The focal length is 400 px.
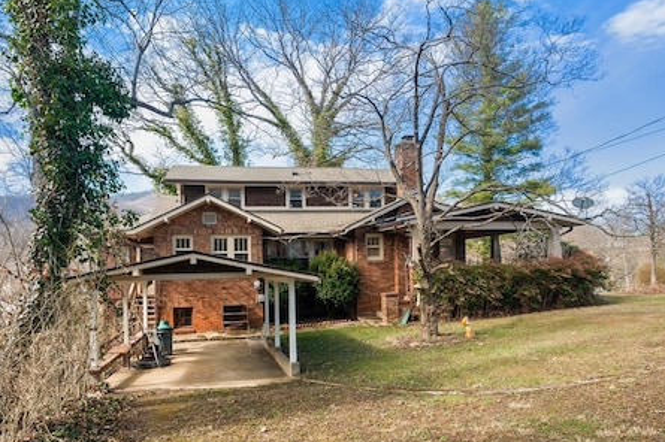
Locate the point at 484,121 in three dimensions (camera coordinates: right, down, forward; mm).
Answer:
(8914, -5787, 25782)

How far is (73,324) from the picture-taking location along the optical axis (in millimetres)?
6104

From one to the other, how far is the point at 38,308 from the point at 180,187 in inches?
519

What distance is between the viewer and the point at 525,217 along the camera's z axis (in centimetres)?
1574

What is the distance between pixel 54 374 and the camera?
206 inches

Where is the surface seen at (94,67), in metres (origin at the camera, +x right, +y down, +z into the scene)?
(-5.16, -3.28, 8.38)

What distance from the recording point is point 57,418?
17.7 ft

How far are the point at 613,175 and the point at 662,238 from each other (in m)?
7.58

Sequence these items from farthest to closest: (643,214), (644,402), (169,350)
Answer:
(643,214), (169,350), (644,402)

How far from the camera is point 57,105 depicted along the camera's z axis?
7.24m

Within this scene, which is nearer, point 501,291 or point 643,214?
point 501,291

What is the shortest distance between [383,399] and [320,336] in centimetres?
636

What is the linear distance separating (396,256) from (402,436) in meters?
11.8

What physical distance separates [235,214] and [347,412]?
1055 centimetres

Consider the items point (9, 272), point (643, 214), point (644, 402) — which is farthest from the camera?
point (643, 214)

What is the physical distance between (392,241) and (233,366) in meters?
9.41

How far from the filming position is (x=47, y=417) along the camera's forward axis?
5.23 metres

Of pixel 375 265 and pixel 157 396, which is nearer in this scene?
pixel 157 396

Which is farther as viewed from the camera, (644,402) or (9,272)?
(644,402)

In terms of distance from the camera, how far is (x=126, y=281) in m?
9.20

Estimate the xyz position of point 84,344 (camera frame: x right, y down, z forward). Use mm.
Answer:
(-4315, 2148, 6340)

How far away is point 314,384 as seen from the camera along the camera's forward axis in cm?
779

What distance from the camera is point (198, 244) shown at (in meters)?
14.8
